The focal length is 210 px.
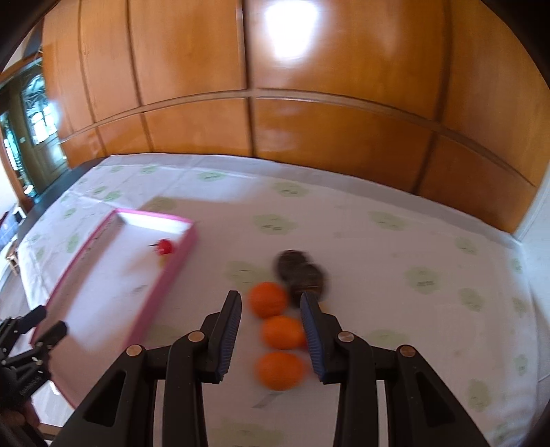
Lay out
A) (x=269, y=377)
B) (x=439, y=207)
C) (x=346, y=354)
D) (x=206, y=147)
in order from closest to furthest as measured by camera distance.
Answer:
(x=346, y=354) < (x=269, y=377) < (x=439, y=207) < (x=206, y=147)

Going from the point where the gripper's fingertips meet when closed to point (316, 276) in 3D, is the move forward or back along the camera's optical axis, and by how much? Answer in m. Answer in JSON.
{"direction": "forward", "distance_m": 0.084}

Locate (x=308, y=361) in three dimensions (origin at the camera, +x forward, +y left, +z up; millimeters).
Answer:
(183, -38, -121)

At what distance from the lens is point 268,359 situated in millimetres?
158

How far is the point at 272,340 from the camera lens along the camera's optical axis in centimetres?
18.0

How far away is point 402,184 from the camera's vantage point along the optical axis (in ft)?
1.26

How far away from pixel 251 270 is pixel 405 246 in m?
0.23

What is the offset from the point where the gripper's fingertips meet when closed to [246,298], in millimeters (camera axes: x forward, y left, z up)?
(106, 28, -30)

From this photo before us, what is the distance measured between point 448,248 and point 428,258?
6.7cm

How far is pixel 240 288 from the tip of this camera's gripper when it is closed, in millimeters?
122

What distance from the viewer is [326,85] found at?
30.7 centimetres

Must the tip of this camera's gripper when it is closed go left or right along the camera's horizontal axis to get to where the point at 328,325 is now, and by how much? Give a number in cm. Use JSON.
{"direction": "right", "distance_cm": 2.5}

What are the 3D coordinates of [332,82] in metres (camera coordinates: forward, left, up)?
(0.299, -0.114, 0.291)

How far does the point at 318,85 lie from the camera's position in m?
0.31

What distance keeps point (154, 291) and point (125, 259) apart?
11.0 cm

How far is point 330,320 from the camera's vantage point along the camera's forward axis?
0.298 feet

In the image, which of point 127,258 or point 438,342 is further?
point 127,258

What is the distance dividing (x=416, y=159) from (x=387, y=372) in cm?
42.8

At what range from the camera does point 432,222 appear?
0.31 metres

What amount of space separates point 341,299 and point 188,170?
0.41m

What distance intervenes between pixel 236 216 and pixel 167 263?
5.43 inches

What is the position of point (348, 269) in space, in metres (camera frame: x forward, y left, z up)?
(0.258, -0.101, -0.038)

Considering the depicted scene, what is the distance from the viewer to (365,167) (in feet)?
1.31

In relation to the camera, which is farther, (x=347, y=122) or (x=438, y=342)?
(x=347, y=122)

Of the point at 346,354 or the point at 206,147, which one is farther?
the point at 206,147

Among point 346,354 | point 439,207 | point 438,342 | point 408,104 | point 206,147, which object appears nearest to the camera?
point 346,354

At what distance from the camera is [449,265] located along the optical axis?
248 millimetres
